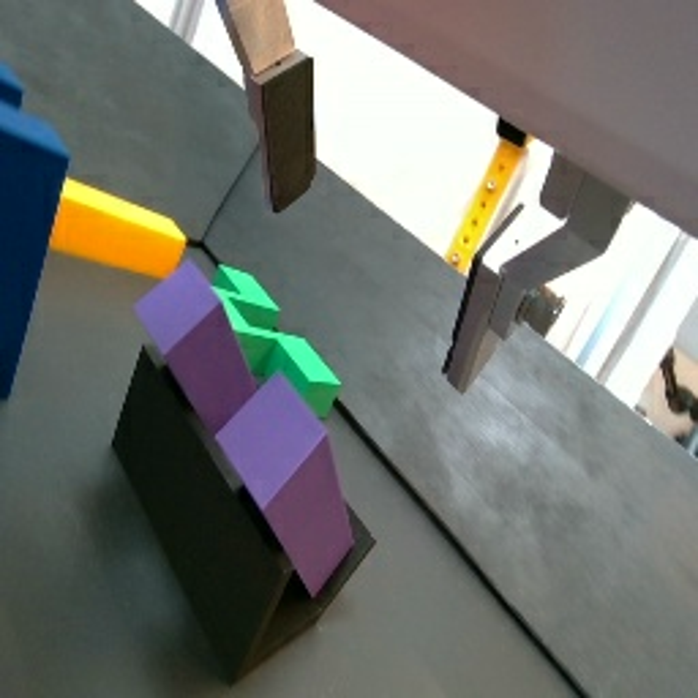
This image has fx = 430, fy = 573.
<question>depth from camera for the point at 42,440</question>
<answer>Somewhere near 8.2 inches.</answer>
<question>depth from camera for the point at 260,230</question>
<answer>Somewhere near 22.1 inches.</answer>
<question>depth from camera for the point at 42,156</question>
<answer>Somewhere near 7.1 inches.</answer>
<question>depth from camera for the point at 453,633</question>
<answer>Somewhere near 10.9 inches.</answer>
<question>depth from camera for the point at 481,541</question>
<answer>Somewhere near 14.0 inches.</answer>
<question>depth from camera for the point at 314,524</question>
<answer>Somewhere near 7.0 inches.</answer>
